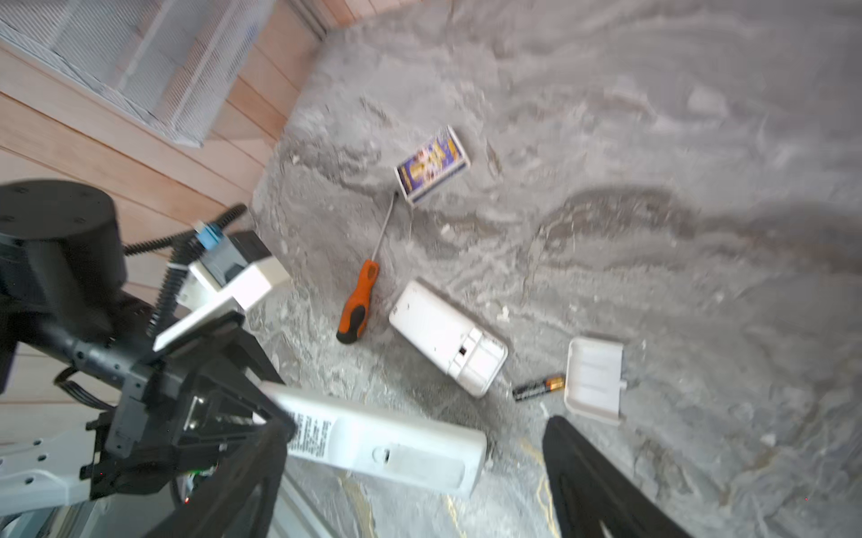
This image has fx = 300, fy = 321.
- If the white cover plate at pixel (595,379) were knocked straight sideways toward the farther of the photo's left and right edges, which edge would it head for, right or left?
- Left.
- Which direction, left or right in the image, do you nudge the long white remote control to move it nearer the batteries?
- Right.
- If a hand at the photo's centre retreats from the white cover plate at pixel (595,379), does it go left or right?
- Left.
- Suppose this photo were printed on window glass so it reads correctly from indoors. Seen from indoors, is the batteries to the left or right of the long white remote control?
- Right.
